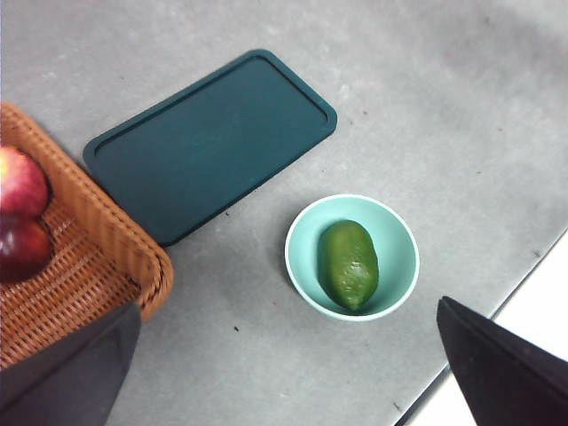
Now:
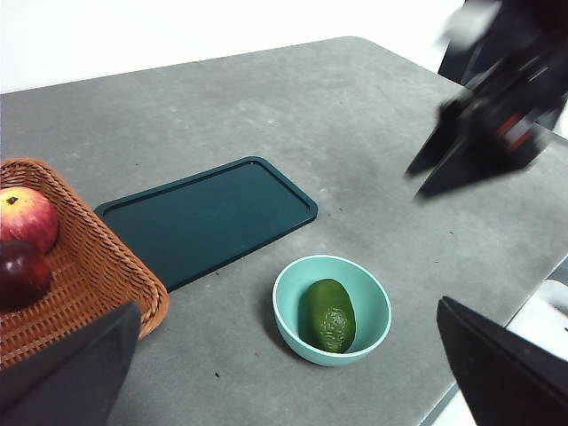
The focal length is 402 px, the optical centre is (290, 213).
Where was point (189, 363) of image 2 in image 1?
[207, 319]
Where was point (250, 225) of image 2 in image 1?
[259, 149]
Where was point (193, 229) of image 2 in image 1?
[195, 161]
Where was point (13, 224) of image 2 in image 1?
out of view
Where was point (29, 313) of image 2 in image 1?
[36, 283]
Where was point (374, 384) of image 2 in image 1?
[399, 327]
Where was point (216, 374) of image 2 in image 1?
[236, 328]
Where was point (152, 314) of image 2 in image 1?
[156, 288]
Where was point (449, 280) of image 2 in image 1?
[491, 196]
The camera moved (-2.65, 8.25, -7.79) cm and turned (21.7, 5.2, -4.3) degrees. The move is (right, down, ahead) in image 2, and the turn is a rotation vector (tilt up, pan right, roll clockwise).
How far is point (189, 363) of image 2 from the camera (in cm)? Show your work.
Same point in image 1: (207, 319)
Lens distortion: small
With the camera's turn undone = (207, 319) rotated by (-21.7, -5.2, 4.3) degrees = (130, 506)
Parallax in y = 506 − 363 = 143 px
Pixels from centre = 506 − 213 = 293 px
Depth = (focal length × move down − pixels from centre × move ahead) ÷ parallax = (402 × 8.25 − 293 × (-7.79)) ÷ 143 = (3316.5 − (-2282.47)) ÷ 143 = 5598.97 ÷ 143 = 39.2 cm
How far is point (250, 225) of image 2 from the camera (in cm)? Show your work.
Same point in image 1: (259, 149)
Lens distortion: small
With the camera's turn undone = (259, 149) rotated by (-21.7, -5.2, 4.3) degrees = (220, 300)
Parallax in y = 300 − 225 = 75 px
Pixels from centre = 300 − 213 = 87 px
Depth = (focal length × move down − pixels from centre × move ahead) ÷ parallax = (402 × 8.25 − 87 × (-7.79)) ÷ 75 = (3316.5 − (-677.73)) ÷ 75 = 3994.23 ÷ 75 = 53.3 cm
